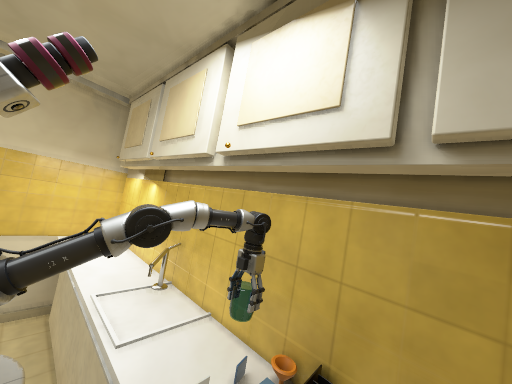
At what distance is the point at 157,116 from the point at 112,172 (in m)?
1.310

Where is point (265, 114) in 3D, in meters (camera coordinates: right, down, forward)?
(0.044, -0.357, 0.942)

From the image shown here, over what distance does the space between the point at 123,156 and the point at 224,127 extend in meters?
1.765

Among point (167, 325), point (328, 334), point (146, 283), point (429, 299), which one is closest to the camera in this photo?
point (429, 299)

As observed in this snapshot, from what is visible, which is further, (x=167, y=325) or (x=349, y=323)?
(x=167, y=325)

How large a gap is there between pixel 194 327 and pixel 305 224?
0.809 meters

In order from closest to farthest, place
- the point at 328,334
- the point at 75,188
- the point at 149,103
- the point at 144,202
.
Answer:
the point at 328,334, the point at 149,103, the point at 144,202, the point at 75,188

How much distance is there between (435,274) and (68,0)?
239.3 cm

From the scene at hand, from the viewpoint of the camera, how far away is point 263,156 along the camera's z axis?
1.020m

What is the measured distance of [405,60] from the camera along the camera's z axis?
67.8 centimetres

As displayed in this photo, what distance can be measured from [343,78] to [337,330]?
0.921m

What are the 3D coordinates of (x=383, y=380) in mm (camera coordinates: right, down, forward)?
(409, 604, 655)

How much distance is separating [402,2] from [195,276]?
162.9cm

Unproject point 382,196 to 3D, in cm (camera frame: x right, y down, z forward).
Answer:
(48.7, 1.7, 78.6)

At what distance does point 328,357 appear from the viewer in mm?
769

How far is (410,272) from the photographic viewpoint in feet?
2.153

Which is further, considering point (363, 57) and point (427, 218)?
point (363, 57)

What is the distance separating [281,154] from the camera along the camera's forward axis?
0.948 metres

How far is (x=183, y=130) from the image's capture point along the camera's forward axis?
1.443m

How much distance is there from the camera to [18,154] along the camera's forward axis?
2.065 metres

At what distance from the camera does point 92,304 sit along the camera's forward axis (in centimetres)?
112.7

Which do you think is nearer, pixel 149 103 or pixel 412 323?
pixel 412 323

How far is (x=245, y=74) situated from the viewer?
111.2 centimetres
